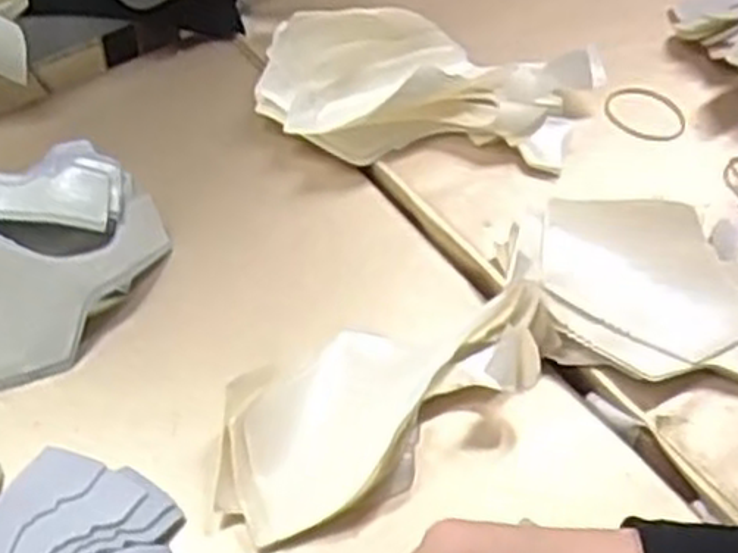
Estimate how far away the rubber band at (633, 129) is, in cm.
64.1
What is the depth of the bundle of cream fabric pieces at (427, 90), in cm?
61.3
